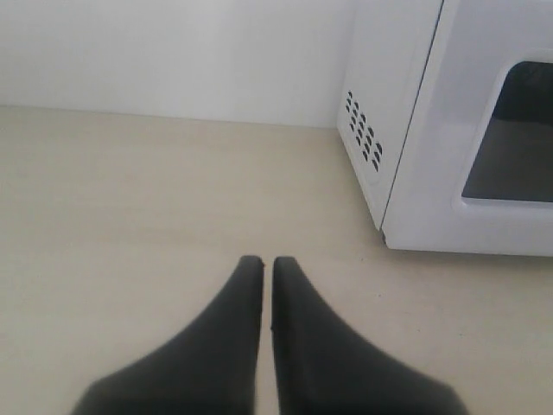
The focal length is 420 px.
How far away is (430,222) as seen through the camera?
15.78 inches

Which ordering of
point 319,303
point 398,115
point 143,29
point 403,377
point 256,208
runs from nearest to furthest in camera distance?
1. point 403,377
2. point 319,303
3. point 398,115
4. point 256,208
5. point 143,29

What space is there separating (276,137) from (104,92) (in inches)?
10.45

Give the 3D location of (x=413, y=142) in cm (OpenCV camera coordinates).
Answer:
(11.7, -3.9, 36.0)

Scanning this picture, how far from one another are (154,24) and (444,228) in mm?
457

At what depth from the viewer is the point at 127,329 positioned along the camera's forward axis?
32.8 cm

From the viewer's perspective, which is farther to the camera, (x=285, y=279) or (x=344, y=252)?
(x=344, y=252)

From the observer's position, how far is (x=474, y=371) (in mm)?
319

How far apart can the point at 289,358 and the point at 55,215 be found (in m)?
0.437

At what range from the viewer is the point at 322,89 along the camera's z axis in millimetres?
648

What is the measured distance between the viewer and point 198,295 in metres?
0.363

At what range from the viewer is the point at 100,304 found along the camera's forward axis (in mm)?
347

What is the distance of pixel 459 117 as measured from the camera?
344mm

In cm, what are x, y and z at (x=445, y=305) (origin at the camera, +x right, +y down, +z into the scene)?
(14.8, 10.2, 37.1)

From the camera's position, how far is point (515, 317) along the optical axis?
36.6 cm

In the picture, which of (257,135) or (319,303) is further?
(257,135)

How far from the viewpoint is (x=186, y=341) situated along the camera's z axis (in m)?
0.071

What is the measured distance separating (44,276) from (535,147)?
0.444 metres

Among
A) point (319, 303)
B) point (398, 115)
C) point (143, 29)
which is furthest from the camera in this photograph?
point (143, 29)

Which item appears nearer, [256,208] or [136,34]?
[256,208]

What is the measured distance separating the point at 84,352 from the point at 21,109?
488mm

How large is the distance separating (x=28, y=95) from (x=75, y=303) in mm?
427

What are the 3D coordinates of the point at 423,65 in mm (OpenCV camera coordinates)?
(120, -99, 345)
